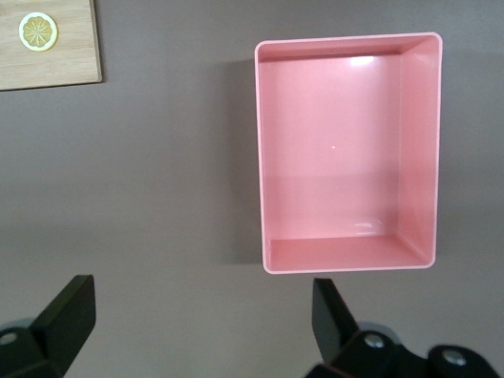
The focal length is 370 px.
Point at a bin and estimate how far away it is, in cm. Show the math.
Position in the image: (420, 150)
Opposite edges: (347, 37), (356, 271)
Span in the image = √((356 - 347)² + (271 - 37)²) = 234 px
Real span ≈ 32.4 cm
Distance = focal length × real span / span in the image = 370 × 32.4 / 234 = 51.2 cm
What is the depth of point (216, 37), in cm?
57.5
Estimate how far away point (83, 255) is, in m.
0.637
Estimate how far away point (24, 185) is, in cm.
62.2
